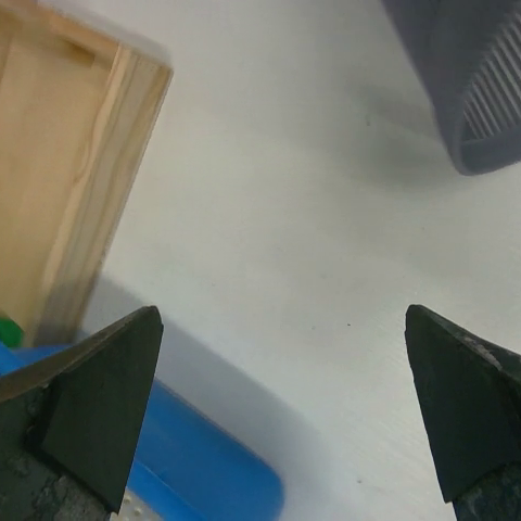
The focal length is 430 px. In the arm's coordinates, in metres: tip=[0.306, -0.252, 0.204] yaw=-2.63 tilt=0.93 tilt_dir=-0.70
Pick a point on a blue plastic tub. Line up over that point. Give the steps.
Blue plastic tub: pixel (192, 472)
Going straight down, the gripper lands at: (387, 278)
Error right in the picture ≈ -0.126 m
Error up in the picture ≈ -0.141 m
Picture right, in the arm's axes = (cos(yaw), sin(yaw)) = (cos(-2.63), sin(-2.63)) = (-0.872, -0.490)
Picture up, in the arm's axes = (-sin(yaw), cos(yaw)) = (0.490, -0.872)
Move = error right · picture right + error up · picture up = -0.126 · (-0.872, -0.490) + (-0.141) · (0.490, -0.872) = (0.041, 0.185) m
Goal = tip + move = (0.306, -0.252) + (0.041, 0.185) = (0.347, -0.067) m
Length of the move = √(0.041² + 0.185²) = 0.189 m
Already lined up (within 0.02 m)? 0.189 ≥ 0.02, so no
